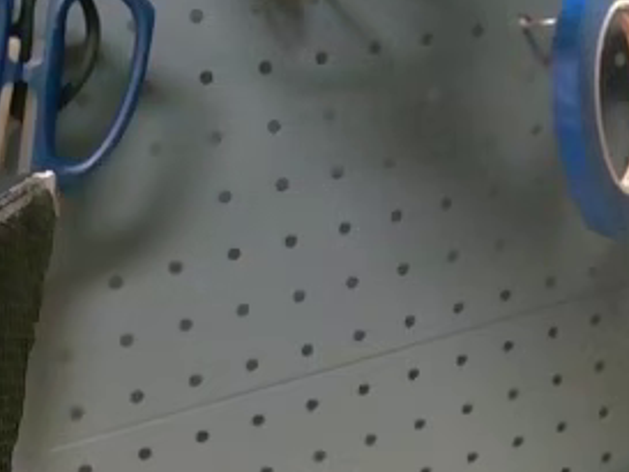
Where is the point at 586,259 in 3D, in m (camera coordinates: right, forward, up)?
(0.132, 0.452, -0.011)

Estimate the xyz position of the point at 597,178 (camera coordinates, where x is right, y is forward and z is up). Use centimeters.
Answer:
(11.1, 36.1, 2.3)

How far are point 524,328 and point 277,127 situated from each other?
0.534 ft

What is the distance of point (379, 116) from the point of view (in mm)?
392

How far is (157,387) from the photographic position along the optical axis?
1.276 feet

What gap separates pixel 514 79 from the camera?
41.2cm

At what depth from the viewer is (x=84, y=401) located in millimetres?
378

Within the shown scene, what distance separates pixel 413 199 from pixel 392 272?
35 millimetres

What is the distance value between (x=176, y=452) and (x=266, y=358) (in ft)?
0.180

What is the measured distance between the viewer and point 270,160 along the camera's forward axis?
379 millimetres

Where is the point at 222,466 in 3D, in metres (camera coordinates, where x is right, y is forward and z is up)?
(-0.041, 0.409, -0.099)

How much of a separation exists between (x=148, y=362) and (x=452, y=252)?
0.146m

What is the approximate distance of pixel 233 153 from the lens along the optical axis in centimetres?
37.3

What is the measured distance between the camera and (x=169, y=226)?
0.371 m

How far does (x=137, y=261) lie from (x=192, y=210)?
3.0 cm

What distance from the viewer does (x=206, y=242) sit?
0.379 meters

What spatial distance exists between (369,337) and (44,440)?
14.6 centimetres

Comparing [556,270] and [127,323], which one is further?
[556,270]

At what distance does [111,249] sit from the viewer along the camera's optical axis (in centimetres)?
36.5
